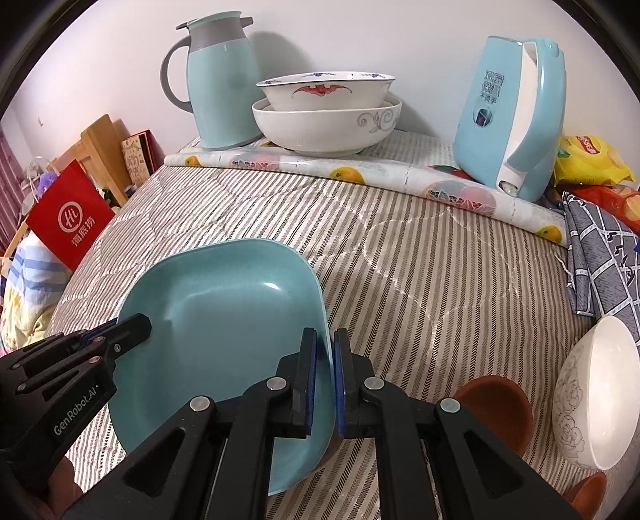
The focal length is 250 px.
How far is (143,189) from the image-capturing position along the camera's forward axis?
1.061ft

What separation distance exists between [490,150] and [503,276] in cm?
14.5

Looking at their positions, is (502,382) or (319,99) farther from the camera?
(319,99)

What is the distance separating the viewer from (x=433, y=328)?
169 mm

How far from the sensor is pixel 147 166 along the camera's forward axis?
55.5 centimetres

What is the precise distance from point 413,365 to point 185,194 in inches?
13.26

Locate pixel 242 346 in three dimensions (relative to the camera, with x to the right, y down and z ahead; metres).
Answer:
(-0.051, 0.045, 0.141)

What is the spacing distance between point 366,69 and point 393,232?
29.7 cm

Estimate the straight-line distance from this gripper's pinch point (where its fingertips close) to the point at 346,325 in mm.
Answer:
47

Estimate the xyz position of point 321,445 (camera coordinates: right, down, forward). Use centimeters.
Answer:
(-0.2, 8.1, 9.4)

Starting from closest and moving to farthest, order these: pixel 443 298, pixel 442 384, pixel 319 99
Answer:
pixel 442 384
pixel 443 298
pixel 319 99

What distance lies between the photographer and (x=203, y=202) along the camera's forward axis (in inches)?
10.80

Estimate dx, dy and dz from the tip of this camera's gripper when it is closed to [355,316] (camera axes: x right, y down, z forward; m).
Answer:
(0.021, -0.004, 0.049)

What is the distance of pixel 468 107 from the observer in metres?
0.217

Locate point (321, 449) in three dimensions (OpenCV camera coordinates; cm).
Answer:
(-0.2, 8.2, 9.4)

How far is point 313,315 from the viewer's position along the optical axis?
5.46 inches

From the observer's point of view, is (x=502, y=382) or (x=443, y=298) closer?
(x=502, y=382)

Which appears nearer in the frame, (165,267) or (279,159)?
(165,267)

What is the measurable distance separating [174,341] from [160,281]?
1.74 inches

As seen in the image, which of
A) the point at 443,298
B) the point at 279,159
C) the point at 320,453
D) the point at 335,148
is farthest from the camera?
the point at 279,159

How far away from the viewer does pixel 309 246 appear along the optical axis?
0.719ft

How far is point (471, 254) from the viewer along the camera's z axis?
0.663ft

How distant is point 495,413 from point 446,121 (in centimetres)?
40.9

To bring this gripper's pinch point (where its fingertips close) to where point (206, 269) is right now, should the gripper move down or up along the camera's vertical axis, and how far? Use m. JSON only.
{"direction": "up", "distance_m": 0.039}

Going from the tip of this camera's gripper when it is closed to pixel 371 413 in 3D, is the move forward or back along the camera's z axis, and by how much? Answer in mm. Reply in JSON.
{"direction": "back", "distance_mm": 61}

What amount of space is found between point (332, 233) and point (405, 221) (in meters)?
0.074

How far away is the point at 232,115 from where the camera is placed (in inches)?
11.87
